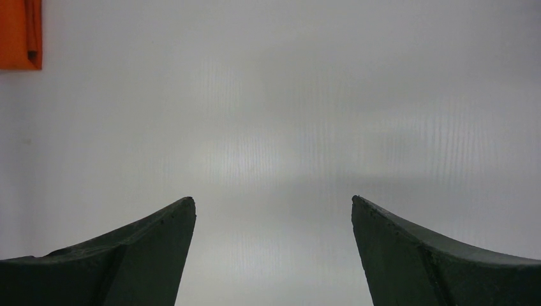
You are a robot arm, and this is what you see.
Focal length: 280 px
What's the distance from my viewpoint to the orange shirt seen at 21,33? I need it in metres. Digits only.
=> 0.413
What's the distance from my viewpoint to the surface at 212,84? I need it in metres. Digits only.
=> 0.311
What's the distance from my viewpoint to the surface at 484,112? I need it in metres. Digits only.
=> 0.216
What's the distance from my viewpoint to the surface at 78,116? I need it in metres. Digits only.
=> 0.400
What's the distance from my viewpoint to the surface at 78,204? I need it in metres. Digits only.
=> 0.402
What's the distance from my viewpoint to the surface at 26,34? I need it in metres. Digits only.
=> 0.417
